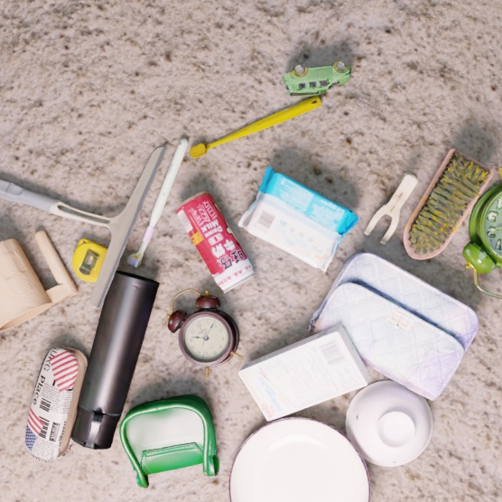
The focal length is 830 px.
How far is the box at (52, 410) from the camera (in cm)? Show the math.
Edge pixels: (67, 348), (42, 460)
Real span parallel to the image plane ≈ 16.0 cm
Span in pixels = √((67 - 42)² + (460 - 348)²) = 115 px
Distance from the camera = focal length × real span / span in pixels = 830 × 16.0 / 115 = 115.5 cm
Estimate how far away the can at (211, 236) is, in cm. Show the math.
Edge pixels: (190, 197), (240, 283)
Real span parallel to the image plane ≈ 13.5 cm
Span in pixels = √((240 - 190)² + (283 - 197)²) = 99 px
Distance from the camera = focal length × real span / span in pixels = 830 × 13.5 / 99 = 113.2 cm
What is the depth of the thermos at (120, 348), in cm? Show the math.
Edge pixels: (137, 274), (87, 447)
Real span parallel to the image plane ≈ 24.6 cm
Span in pixels = √((137 - 87)² + (447 - 274)²) = 180 px
Distance from the camera = focal length × real span / span in pixels = 830 × 24.6 / 180 = 113.4 cm
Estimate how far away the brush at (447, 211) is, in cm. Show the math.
Edge pixels: (472, 159), (412, 258)
Real span parallel to the image plane ≈ 15.1 cm
Span in pixels = √((472 - 412)² + (258 - 159)²) = 116 px
Distance from the camera = focal length × real span / span in pixels = 830 × 15.1 / 116 = 108.0 cm
